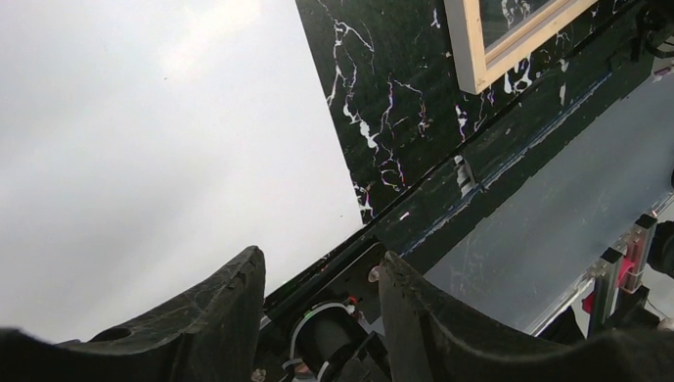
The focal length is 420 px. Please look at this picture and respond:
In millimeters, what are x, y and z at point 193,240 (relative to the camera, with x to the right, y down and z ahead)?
(-103, 35, 299)

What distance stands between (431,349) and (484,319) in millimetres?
17

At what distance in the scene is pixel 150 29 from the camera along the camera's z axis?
0.23 metres

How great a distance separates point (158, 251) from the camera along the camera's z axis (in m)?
0.29

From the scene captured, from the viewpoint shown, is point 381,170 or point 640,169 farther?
point 640,169

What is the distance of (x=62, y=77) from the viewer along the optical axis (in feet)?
0.70

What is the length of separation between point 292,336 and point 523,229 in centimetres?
36.7

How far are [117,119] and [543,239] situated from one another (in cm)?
60.1

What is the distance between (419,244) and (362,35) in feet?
0.78

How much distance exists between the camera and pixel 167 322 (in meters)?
0.08

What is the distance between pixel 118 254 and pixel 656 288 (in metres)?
2.50

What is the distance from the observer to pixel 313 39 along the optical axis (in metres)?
0.29

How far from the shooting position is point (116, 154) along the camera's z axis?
0.802ft

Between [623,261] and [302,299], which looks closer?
[302,299]

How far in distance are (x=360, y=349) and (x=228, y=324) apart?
25.1cm

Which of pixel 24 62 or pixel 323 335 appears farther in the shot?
pixel 323 335

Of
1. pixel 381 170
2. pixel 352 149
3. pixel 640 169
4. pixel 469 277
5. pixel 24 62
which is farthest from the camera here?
pixel 640 169

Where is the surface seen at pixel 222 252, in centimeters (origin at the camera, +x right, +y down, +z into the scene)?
(-8.7, 4.6, 31.8)

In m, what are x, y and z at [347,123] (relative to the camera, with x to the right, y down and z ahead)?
(0.008, -0.052, 0.333)

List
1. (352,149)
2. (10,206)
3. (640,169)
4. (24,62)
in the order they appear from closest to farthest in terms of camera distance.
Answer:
(24,62) → (10,206) → (352,149) → (640,169)

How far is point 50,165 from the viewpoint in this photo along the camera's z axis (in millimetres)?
227

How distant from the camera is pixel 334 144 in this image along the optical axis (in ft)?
1.09

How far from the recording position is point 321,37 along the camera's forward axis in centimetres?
28.9
